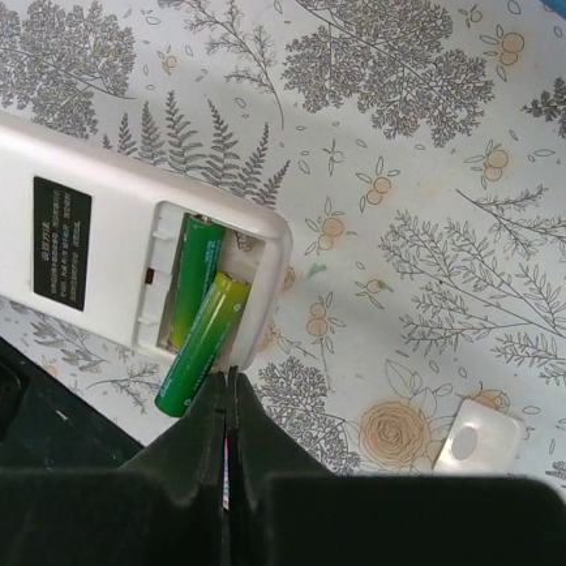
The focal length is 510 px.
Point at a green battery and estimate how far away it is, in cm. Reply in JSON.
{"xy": [222, 307], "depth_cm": 13.2}
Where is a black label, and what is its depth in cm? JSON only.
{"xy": [63, 208], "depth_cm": 13.3}
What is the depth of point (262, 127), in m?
0.318
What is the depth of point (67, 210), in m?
0.133
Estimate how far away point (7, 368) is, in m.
0.403
